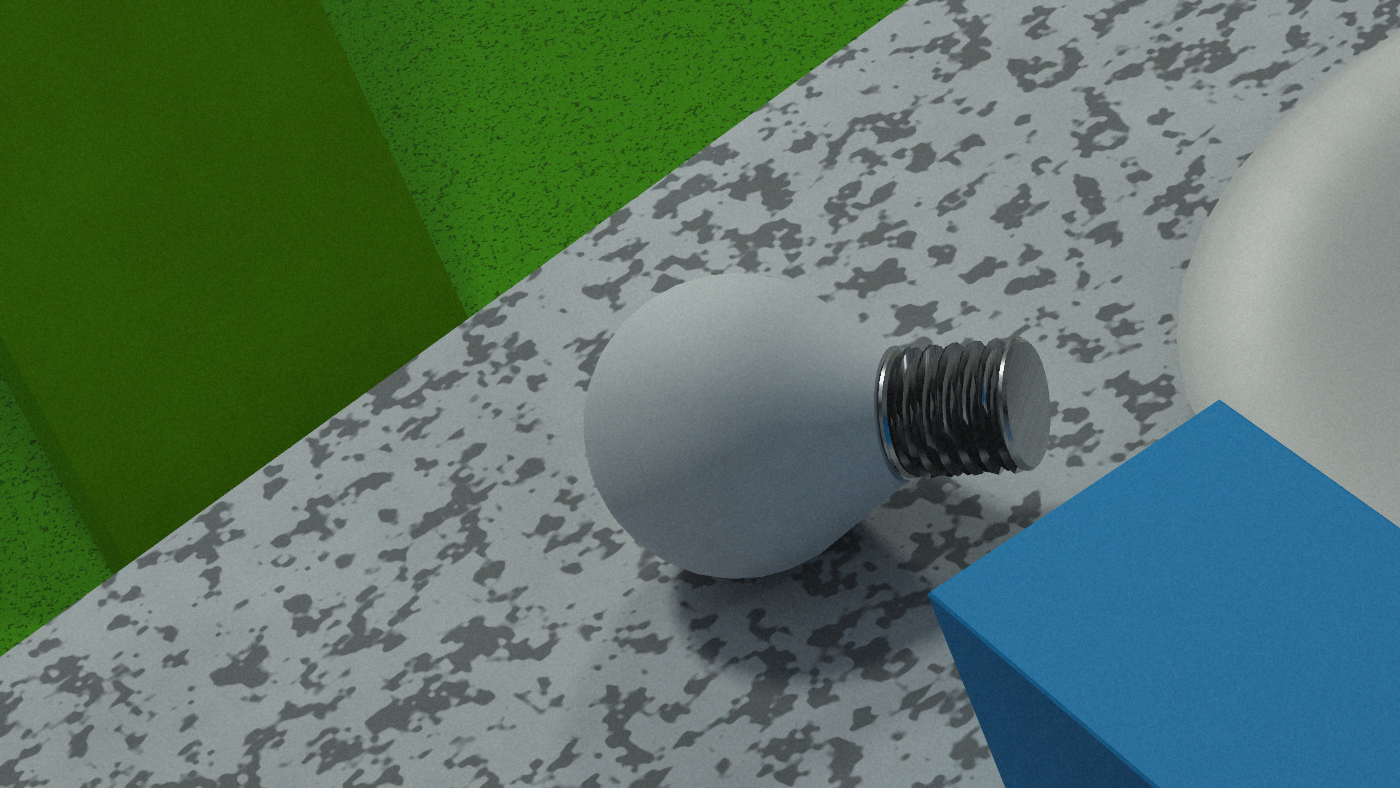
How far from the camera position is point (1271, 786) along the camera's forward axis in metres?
0.654

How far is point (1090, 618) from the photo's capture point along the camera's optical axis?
0.697 m

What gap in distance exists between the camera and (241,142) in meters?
2.038

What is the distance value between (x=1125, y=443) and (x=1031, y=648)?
0.137 metres

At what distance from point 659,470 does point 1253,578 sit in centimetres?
14.5

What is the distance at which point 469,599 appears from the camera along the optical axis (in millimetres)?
857

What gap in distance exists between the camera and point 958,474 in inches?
31.70

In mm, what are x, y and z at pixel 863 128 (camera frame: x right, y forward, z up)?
(36, 940, 59)

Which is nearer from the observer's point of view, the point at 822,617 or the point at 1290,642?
the point at 1290,642

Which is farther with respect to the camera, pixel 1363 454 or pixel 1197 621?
pixel 1363 454

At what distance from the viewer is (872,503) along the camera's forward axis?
2.652 feet

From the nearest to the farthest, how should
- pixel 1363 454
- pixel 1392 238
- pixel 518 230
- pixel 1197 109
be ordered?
pixel 1363 454 < pixel 1392 238 < pixel 1197 109 < pixel 518 230

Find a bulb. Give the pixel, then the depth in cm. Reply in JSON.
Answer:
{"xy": [788, 422], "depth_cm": 79.4}

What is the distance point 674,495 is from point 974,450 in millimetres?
57

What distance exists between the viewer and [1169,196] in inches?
34.79

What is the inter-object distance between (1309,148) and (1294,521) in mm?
171

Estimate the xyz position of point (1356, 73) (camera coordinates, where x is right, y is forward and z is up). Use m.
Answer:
(0.133, 0.865, 0.065)

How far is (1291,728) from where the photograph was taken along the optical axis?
0.662 metres
